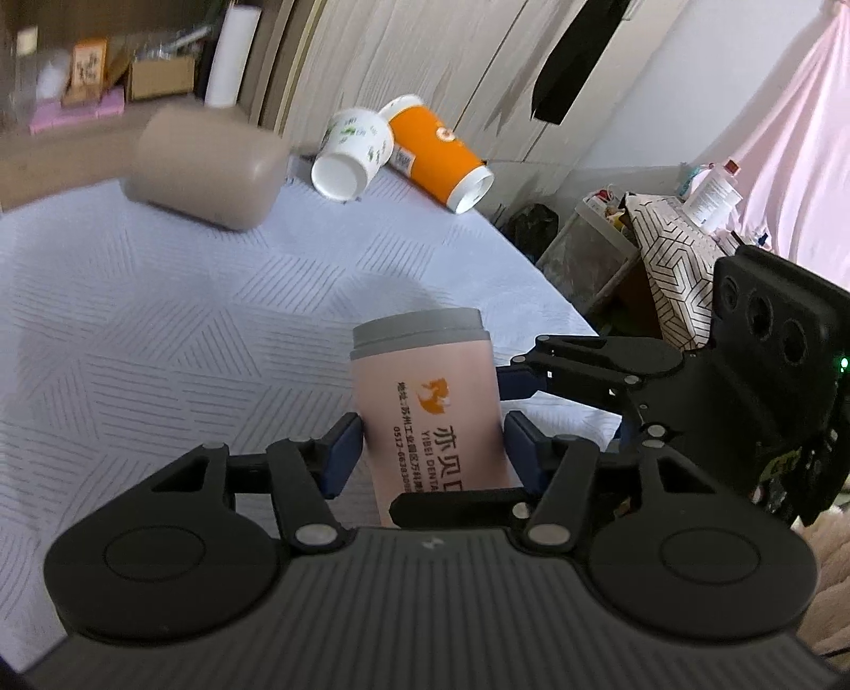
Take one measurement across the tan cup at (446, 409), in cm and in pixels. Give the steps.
True size ≈ 5.2 cm
Edge pixels: (364, 426), (498, 400)
Size in the image = sqrt((498 - 364)^2 + (426 - 400)^2) = 136 px
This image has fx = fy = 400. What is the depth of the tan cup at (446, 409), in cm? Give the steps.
Depth = focal length * true size / size in the image = 400 * 5.2 / 136 = 15.3 cm
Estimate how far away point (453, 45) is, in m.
0.578
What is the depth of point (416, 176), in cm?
41.3
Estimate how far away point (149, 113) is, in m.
0.445
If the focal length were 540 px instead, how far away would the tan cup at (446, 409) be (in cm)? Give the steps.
Depth = focal length * true size / size in the image = 540 * 5.2 / 136 = 20.6 cm
